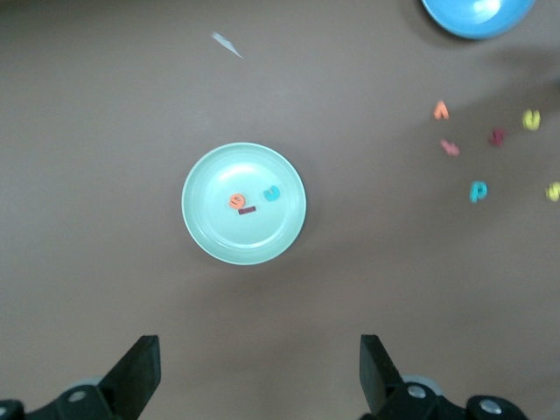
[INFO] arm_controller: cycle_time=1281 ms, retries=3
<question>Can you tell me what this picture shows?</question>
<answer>A robot's two dark gripper fingers reach over a grey-brown surface with a pale turquoise plate holding a few small colorful pieces, more colorful toy letters to the right, and part of a blue dish at the top.</answer>
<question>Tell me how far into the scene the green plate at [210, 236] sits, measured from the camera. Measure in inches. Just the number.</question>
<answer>22.0</answer>
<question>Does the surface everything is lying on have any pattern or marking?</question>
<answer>It is mostly plain grey-brown, with soft shadows and faint reflections across it.</answer>
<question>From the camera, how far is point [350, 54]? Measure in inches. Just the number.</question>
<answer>21.2</answer>
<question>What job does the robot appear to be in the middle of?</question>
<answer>Sorting toy letters onto a plate</answer>
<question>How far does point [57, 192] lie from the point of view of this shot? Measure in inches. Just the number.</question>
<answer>21.6</answer>
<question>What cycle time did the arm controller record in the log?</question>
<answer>The log recorded a cycle time of 1281 ms.</answer>
